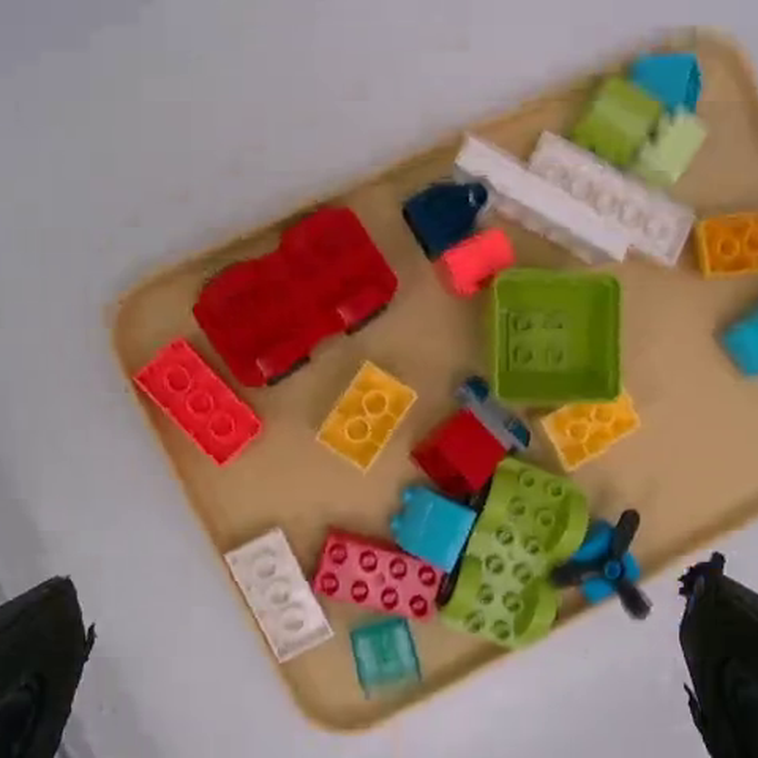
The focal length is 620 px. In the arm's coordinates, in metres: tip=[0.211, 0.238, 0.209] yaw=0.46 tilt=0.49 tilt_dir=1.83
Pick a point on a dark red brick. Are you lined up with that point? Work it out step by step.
Dark red brick: at (376, 572)
Going straight down, the gripper lands at: (336, 459)
Error right in the picture ≈ 0.020 m
Error up in the picture ≈ -0.057 m
Picture right, in the arm's axes = (cos(yaw), sin(yaw)) = (cos(0.46), sin(0.46)) = (0.896, 0.444)
Picture up, in the arm's axes = (-sin(yaw), cos(yaw)) = (-0.444, 0.896)
Move = error right * picture right + error up * picture up = 0.020 * (0.896, 0.444) + (-0.057) * (-0.444, 0.896) = (0.043, -0.042) m
New position = tip + move = (0.211, 0.238) + (0.043, -0.042) = (0.254, 0.196) m
Distance to move = sqrt(0.043^2 + (-0.042)^2) = 0.060 m
Lined up (within 0.02 m)? 0.060 >= 0.02, so no
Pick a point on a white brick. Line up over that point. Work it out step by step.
White brick: at (277, 596)
Going straight down, the gripper lands at: (336, 459)
Error right in the picture ≈ -0.031 m
Error up in the picture ≈ -0.070 m
Picture right, in the arm's axes = (cos(yaw), sin(yaw)) = (cos(0.46), sin(0.46)) = (0.896, 0.444)
Picture up, in the arm's axes = (-sin(yaw), cos(yaw)) = (-0.444, 0.896)
Move = error right * picture right + error up * picture up = -0.031 * (0.896, 0.444) + (-0.070) * (-0.444, 0.896) = (0.003, -0.076) m
New position = tip + move = (0.211, 0.238) + (0.003, -0.076) = (0.214, 0.162) m
Distance to move = sqrt(0.003^2 + (-0.076)^2) = 0.076 m
Already lined up (within 0.02 m)? 0.076 >= 0.02, so no
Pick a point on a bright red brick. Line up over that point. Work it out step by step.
Bright red brick: at (198, 401)
Going straight down, the gripper lands at: (336, 459)
Error right in the picture ≈ -0.071 m
Error up in the picture ≈ 0.031 m
Picture right, in the arm's axes = (cos(yaw), sin(yaw)) = (cos(0.46), sin(0.46)) = (0.896, 0.444)
Picture up, in the arm's axes = (-sin(yaw), cos(yaw)) = (-0.444, 0.896)
Move = error right * picture right + error up * picture up = -0.071 * (0.896, 0.444) + 0.031 * (-0.444, 0.896) = (-0.077, -0.004) m
New position = tip + move = (0.211, 0.238) + (-0.077, -0.004) = (0.134, 0.234) m
Distance to move = sqrt((-0.077)^2 + (-0.004)^2) = 0.077 m
Already lined up (within 0.02 m)? 0.077 >= 0.02, so no
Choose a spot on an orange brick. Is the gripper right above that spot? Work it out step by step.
Orange brick: at (755, 242)
Going straight down, the gripper lands at: (336, 459)
Error right in the picture ≈ 0.228 m
Error up in the picture ≈ 0.117 m
Picture right, in the arm's axes = (cos(yaw), sin(yaw)) = (cos(0.46), sin(0.46)) = (0.896, 0.444)
Picture up, in the arm's axes = (-sin(yaw), cos(yaw)) = (-0.444, 0.896)
Move = error right * picture right + error up * picture up = 0.228 * (0.896, 0.444) + 0.117 * (-0.444, 0.896) = (0.152, 0.206) m
New position = tip + move = (0.211, 0.238) + (0.152, 0.206) = (0.363, 0.444) m
Distance to move = sqrt(0.152^2 + 0.206^2) = 0.256 m
Lined up (within 0.02 m)? 0.256 >= 0.02, so no
